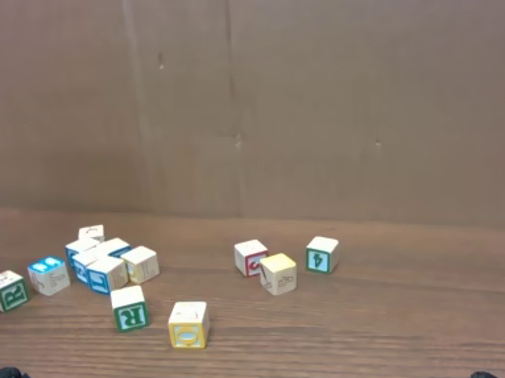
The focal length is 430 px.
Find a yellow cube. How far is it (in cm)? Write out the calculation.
Pixel: (278, 269)
Opposite edges: (278, 254), (278, 294)
Apparent span = 294 - 254 = 40 px
Actual span ~ 4.2 cm
Distance from the camera = focal length * actual span / apparent span = 430 * 4.2 / 40 = 45.1 cm
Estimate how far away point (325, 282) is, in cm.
47.3
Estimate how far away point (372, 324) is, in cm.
40.1
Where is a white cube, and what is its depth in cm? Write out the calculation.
Pixel: (249, 250)
Opposite edges: (251, 240), (251, 275)
Apparent span = 275 - 240 = 35 px
Actual span ~ 4.1 cm
Distance from the camera = focal length * actual span / apparent span = 430 * 4.1 / 35 = 50.4 cm
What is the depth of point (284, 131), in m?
0.583
